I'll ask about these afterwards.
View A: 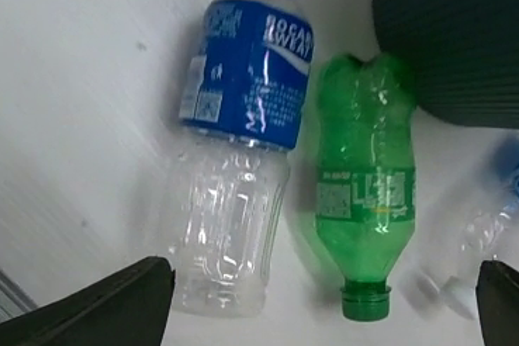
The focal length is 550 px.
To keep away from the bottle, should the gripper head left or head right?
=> left
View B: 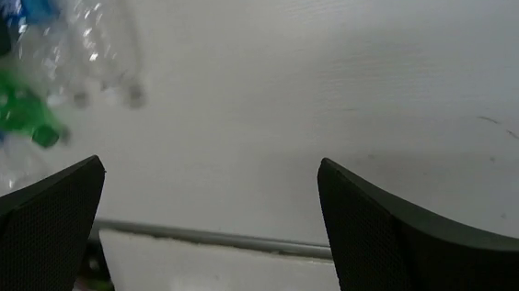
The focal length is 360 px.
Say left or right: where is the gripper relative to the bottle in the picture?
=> right
